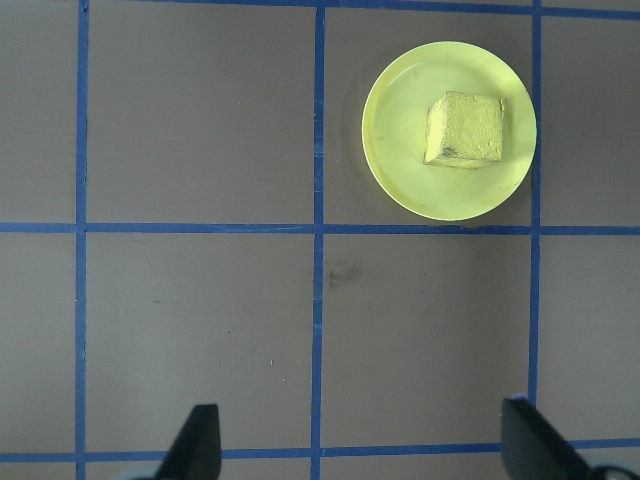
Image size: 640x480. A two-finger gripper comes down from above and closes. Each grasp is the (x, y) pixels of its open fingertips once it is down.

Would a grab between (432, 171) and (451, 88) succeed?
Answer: Yes

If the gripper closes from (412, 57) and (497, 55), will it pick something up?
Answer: No

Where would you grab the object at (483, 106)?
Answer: [[453, 175], [461, 90]]

